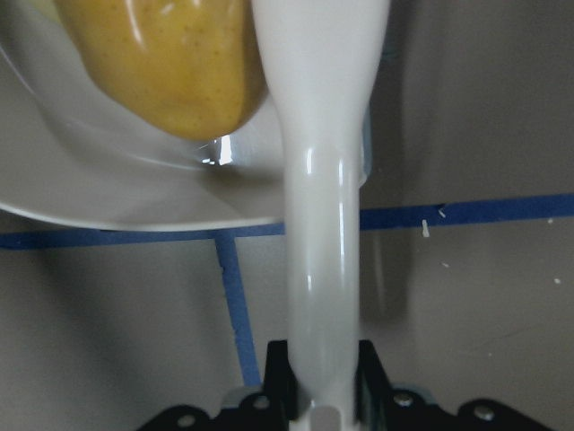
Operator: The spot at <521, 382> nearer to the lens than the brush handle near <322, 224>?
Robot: Nope.
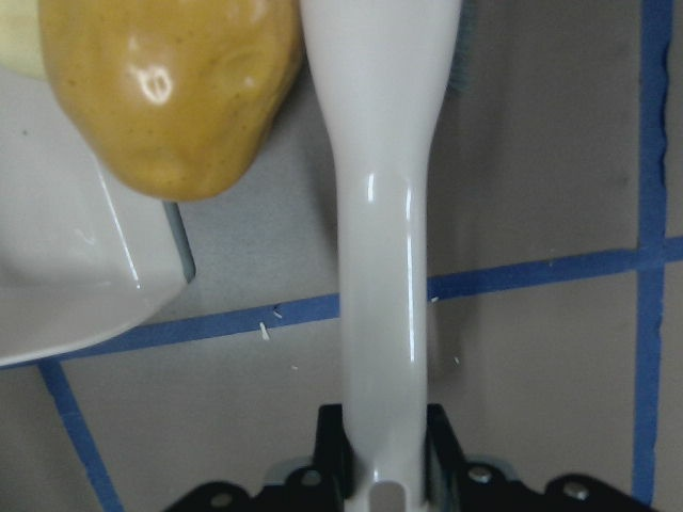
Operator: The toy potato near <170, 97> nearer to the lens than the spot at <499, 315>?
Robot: Yep.
